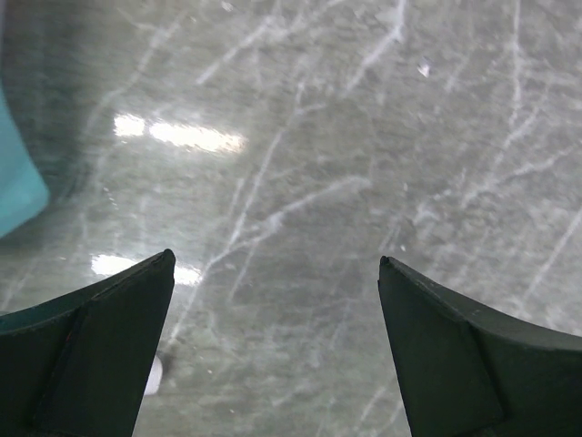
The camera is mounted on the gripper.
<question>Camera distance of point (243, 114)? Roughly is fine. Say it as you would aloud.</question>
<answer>Thirty centimetres.</answer>
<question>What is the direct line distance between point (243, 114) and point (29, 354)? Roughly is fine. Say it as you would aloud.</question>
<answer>Twenty-six centimetres.</answer>
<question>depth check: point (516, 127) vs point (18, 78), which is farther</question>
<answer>Point (516, 127).</answer>
